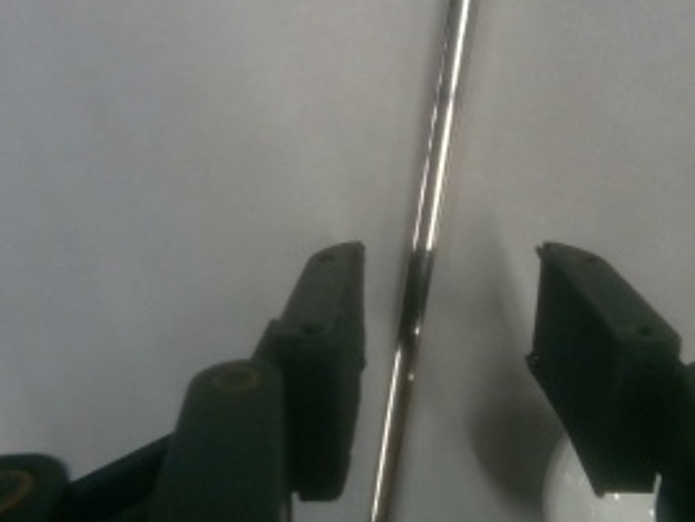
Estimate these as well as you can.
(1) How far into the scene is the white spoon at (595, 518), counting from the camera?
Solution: 12.3cm
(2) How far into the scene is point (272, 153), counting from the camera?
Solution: 12.0cm
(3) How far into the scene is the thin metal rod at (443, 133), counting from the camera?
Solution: 11.8cm
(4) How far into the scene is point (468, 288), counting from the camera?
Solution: 12.0cm
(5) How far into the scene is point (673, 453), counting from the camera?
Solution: 6.4cm
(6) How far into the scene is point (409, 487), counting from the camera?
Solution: 12.4cm
